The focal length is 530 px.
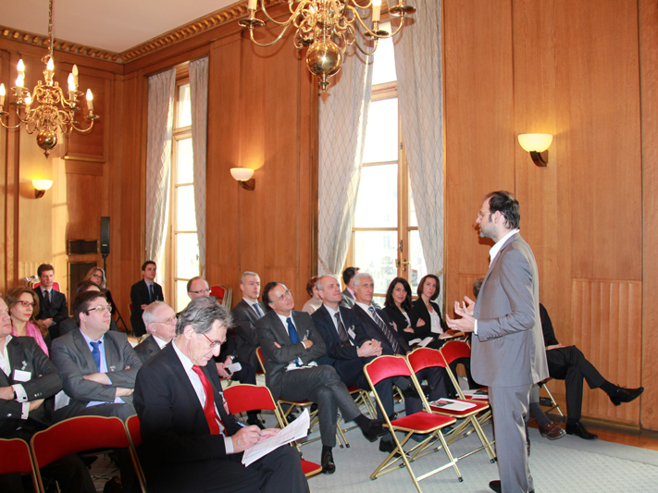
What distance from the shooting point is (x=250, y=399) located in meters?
3.25

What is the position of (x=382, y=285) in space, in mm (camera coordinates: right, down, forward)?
(682, 493, 6671)

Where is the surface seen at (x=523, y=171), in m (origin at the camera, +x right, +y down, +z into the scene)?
(1.91, -0.74, 5.14)

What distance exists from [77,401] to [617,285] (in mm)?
4349

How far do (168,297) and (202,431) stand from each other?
764 cm

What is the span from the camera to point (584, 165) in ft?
15.8

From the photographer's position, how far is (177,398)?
7.72 ft

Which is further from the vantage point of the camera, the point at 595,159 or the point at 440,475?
the point at 595,159

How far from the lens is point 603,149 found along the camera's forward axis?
471 cm

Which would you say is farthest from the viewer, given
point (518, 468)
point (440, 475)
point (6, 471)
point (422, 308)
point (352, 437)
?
point (422, 308)

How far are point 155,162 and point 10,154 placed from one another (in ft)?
7.38

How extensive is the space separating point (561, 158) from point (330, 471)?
3.49 metres

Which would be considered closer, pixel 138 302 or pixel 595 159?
pixel 595 159

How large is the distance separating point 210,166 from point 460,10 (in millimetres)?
4497

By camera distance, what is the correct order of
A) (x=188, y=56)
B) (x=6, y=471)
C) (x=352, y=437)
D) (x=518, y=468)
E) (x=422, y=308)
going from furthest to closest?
1. (x=188, y=56)
2. (x=422, y=308)
3. (x=352, y=437)
4. (x=518, y=468)
5. (x=6, y=471)

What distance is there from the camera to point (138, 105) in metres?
9.81

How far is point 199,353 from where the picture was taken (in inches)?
96.6

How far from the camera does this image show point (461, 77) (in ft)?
18.2

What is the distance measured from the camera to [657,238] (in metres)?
4.43

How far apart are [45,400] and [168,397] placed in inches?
67.4

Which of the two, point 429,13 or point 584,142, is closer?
point 584,142

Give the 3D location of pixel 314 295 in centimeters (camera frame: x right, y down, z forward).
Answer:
(-16, 54, 578)

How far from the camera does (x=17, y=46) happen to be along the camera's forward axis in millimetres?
8802
